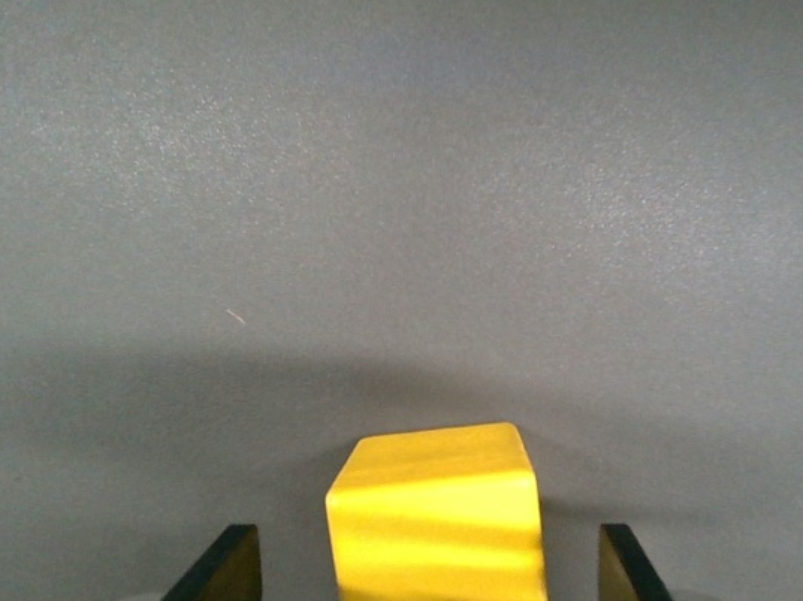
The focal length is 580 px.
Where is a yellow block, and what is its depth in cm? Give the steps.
Position in the image: (432, 509)
Edge pixels: (335, 564), (540, 541)
Size in the image = sqrt((540 - 335)^2 + (564 - 541)^2) = 206 px
Physical size: about 4.8 cm
Depth = focal length * physical size / size in the image = 580 * 4.8 / 206 = 13.5 cm
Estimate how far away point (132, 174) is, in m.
0.175
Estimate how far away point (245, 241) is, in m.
0.178
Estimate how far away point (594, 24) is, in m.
0.174
